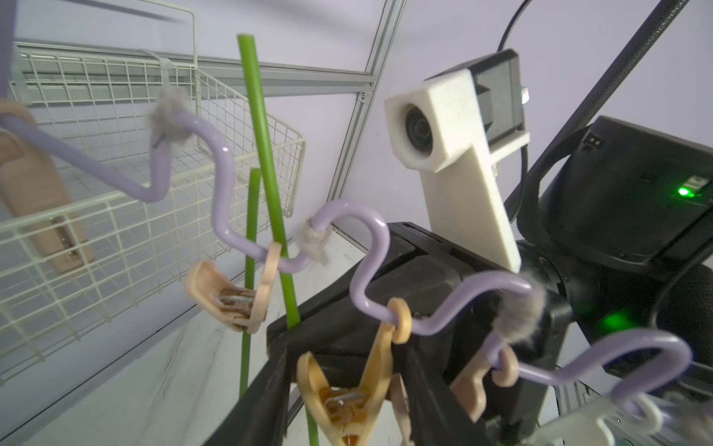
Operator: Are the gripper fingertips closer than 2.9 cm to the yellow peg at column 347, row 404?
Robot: Yep.
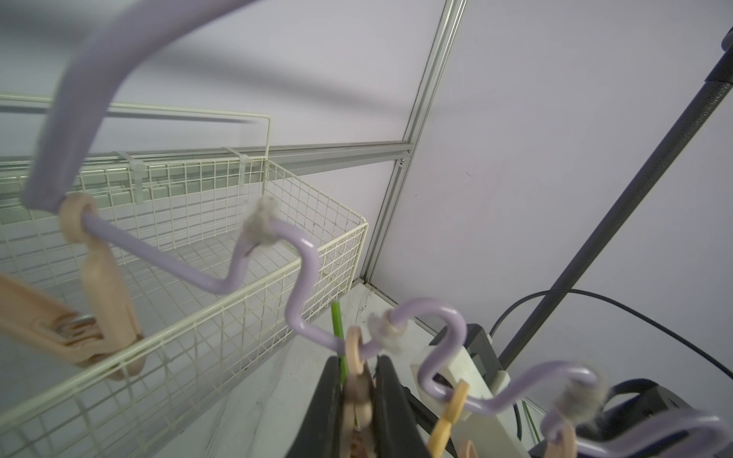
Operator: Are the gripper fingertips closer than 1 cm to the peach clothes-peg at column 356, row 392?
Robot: Nope.
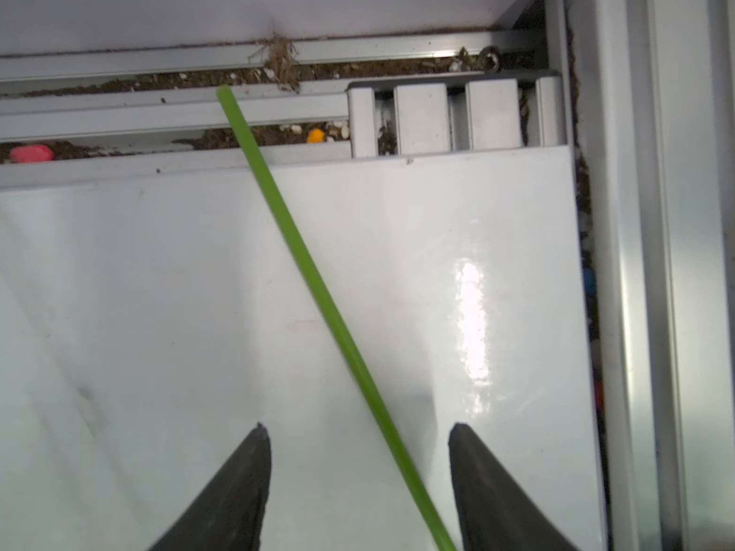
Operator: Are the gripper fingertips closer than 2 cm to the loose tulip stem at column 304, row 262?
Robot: Nope.
